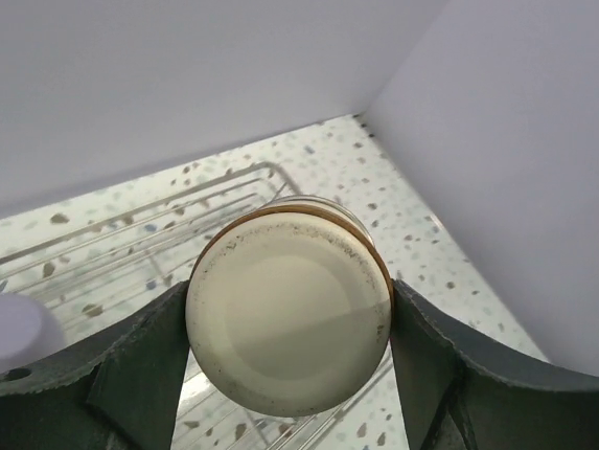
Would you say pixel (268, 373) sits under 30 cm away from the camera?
Yep.
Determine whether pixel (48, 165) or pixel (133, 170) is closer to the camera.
Pixel (48, 165) is in front.
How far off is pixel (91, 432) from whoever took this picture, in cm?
It's 7.4 cm away.
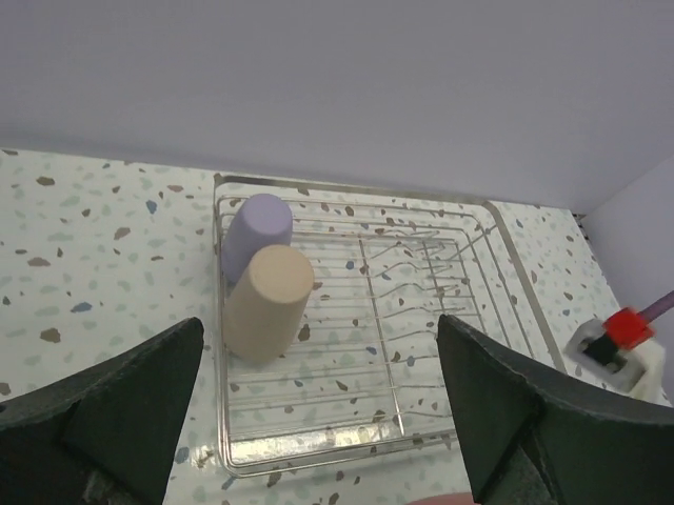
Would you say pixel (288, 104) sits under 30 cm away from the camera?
Nope.
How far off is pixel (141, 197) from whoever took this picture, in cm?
It's 53.2 cm away.
